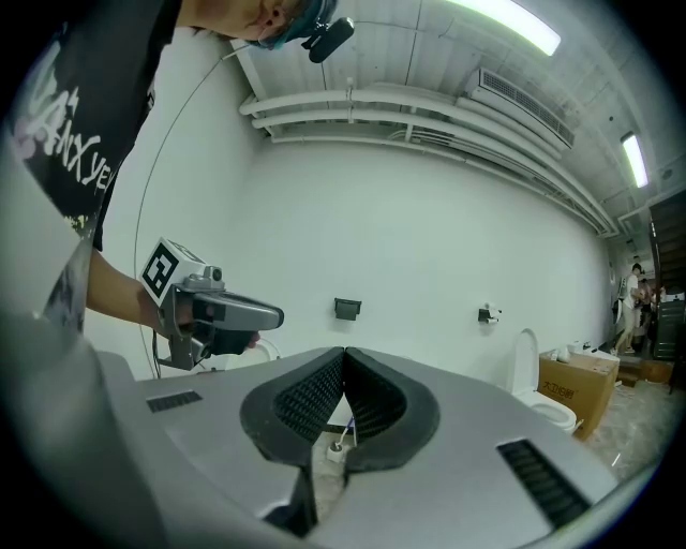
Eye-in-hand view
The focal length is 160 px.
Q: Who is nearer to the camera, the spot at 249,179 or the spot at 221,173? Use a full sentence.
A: Out of the spot at 249,179 and the spot at 221,173, closest to the camera is the spot at 221,173.
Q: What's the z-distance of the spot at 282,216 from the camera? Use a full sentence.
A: The range from the camera to the spot at 282,216 is 1.3 m.
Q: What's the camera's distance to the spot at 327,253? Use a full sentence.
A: Measured from the camera, the spot at 327,253 is 1.2 m away.
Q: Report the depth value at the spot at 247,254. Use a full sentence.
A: The z-distance from the camera to the spot at 247,254 is 1.2 m.
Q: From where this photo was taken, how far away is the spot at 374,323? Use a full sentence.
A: Relative to the camera, the spot at 374,323 sits at a depth of 1.1 m.
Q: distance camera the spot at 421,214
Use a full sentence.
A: From the viewpoint of this photo, the spot at 421,214 is 1.2 m away.
